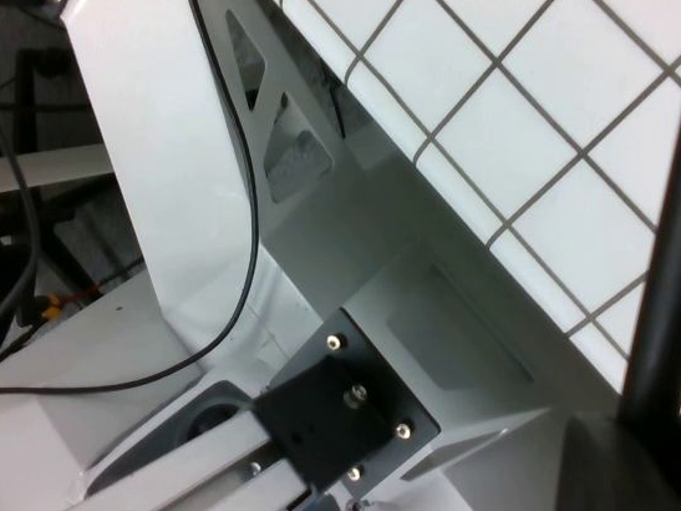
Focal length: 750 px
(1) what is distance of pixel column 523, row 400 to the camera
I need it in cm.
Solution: It's 46 cm away.
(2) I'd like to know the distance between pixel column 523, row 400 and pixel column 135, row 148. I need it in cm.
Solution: 28 cm or so.
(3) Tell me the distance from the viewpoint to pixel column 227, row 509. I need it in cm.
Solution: It's 28 cm away.
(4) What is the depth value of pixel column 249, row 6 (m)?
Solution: Looks like 0.41 m.
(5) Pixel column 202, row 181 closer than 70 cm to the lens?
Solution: yes
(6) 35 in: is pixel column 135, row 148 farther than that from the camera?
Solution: no
